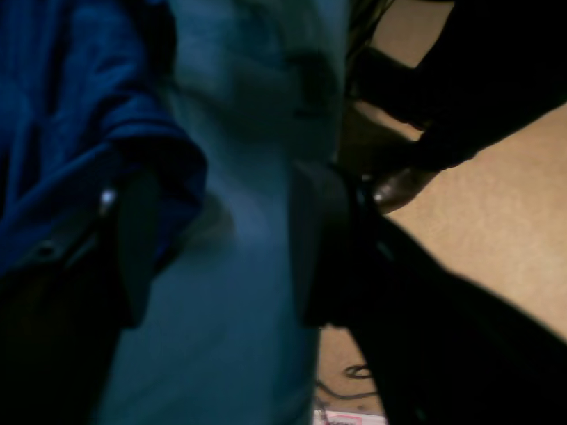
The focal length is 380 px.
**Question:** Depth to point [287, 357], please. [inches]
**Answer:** 6.3 in

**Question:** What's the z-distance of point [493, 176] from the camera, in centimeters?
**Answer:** 106.6 cm

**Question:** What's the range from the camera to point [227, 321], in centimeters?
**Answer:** 15.6 cm

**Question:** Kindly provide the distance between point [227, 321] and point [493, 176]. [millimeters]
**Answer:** 1080 mm

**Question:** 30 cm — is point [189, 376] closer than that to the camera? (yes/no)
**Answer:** yes

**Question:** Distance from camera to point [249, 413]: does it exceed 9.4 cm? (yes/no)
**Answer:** yes

